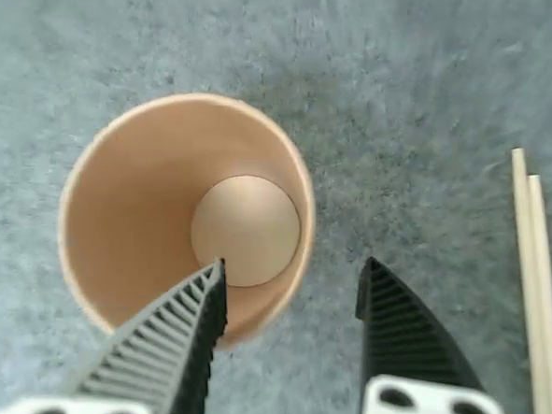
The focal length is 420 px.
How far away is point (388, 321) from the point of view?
0.101m

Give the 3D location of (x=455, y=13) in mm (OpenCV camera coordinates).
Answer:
(85, -92, 204)

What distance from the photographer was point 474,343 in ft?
0.656

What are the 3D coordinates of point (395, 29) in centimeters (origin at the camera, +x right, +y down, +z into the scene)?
(5.8, -8.7, 20.8)

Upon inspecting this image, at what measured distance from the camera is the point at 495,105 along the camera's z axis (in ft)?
0.656

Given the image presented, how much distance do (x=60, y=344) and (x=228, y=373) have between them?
0.305ft

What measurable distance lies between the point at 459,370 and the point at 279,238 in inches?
5.11

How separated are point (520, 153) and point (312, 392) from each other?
0.149 m

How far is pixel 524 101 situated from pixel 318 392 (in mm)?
167

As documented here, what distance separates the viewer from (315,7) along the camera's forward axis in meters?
0.215

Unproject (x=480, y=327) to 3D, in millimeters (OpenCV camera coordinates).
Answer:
(94, 56, 200)

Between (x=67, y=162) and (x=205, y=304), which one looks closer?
(x=205, y=304)

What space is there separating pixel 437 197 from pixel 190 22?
0.155 metres

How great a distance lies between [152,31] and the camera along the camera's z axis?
0.225 m

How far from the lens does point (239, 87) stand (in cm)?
22.0

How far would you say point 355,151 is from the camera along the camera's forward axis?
0.210 metres

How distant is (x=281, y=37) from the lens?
21.7 centimetres

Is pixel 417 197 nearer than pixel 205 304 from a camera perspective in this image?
No

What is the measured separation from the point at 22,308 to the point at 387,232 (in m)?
0.198

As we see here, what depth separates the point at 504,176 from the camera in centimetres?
20.0
